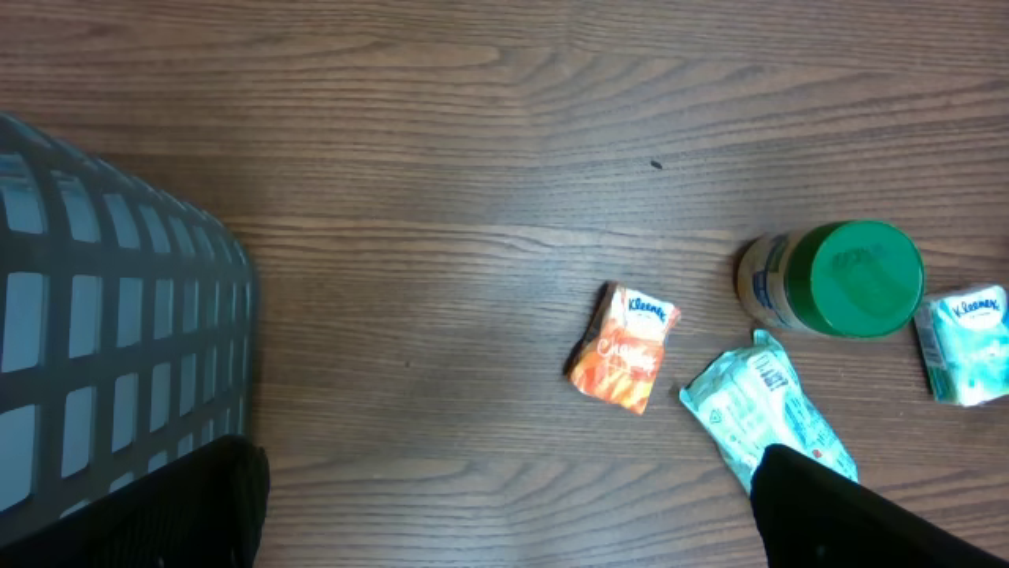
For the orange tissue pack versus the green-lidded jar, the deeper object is the orange tissue pack.
